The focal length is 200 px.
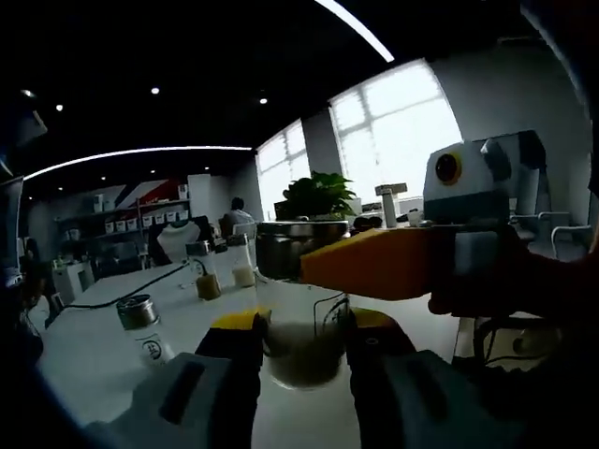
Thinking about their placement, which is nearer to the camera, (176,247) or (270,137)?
(176,247)

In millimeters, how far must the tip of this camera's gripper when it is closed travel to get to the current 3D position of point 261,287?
45

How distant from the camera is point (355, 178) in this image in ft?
8.633

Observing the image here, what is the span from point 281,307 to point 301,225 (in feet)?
0.125

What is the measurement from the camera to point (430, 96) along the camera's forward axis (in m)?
1.612

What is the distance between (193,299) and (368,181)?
8.175 feet

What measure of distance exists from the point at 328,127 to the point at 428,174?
2.978 m

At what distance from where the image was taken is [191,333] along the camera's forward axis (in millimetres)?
216

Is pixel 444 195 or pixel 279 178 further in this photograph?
pixel 279 178

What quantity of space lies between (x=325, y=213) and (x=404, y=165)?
1643mm

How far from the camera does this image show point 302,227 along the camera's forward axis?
78 mm

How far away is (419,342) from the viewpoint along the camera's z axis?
0.143 metres

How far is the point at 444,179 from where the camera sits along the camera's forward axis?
12.2cm

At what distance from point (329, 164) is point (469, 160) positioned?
287.6 cm

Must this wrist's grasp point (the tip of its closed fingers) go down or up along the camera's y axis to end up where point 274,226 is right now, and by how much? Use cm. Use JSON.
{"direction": "up", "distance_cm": 4.9}

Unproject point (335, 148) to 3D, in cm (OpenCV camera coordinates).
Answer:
(43.0, -110.3, 271.6)

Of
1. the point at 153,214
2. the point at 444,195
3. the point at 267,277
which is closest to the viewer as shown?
the point at 267,277

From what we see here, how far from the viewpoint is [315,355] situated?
82 mm

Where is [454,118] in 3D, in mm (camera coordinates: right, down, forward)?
(1617, -1147, 1453)

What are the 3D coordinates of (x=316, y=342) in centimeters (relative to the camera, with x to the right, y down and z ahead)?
(0.5, 5.7, 8.2)

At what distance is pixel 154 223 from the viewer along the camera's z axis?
12.009 feet

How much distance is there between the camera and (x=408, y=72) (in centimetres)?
170.3

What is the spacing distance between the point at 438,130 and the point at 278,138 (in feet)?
9.856

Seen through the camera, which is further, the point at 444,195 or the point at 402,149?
the point at 402,149

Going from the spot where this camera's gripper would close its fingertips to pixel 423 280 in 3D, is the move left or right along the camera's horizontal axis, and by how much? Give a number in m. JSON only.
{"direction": "right", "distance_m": 0.044}

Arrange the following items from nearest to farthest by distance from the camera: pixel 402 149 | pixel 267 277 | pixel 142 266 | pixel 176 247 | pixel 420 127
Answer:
pixel 267 277
pixel 176 247
pixel 420 127
pixel 402 149
pixel 142 266

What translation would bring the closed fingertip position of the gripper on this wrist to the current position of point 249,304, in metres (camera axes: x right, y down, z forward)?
(-0.099, 0.094, 0.195)
